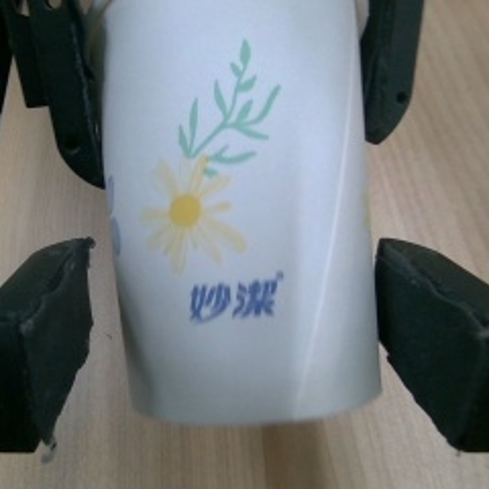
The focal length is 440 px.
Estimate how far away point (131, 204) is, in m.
0.083
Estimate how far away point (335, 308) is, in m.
0.080
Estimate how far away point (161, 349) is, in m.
0.083
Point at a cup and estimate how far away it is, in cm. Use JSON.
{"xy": [233, 204], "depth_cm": 6.6}
